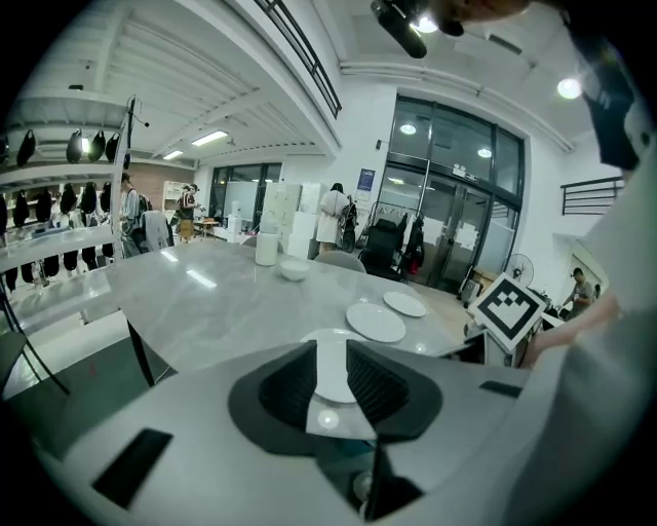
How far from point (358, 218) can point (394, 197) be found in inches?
35.49

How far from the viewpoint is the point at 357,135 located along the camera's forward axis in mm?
2707

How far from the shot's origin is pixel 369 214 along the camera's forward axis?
2976mm

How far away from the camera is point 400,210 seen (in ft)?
9.021

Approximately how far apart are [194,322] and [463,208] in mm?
4114

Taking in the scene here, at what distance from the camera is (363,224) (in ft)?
9.998

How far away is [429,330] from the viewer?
1.193 ft

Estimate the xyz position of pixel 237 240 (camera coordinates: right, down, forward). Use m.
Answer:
(-2.443, -0.632, 3.785)

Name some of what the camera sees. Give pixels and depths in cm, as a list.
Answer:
- large plate (331, 361): 22.7 cm
- white cylinder (267, 249): 55.4 cm

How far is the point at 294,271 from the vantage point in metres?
0.474

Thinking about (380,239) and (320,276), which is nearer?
(320,276)

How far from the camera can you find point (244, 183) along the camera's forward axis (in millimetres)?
3803

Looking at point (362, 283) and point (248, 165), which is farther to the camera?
point (248, 165)

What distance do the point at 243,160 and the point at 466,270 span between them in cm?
623.5

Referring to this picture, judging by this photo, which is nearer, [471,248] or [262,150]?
[471,248]

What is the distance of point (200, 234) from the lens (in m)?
3.771

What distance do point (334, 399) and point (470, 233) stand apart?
3.997 meters

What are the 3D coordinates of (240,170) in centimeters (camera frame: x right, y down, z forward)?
(-258.0, -277.6, 377.1)
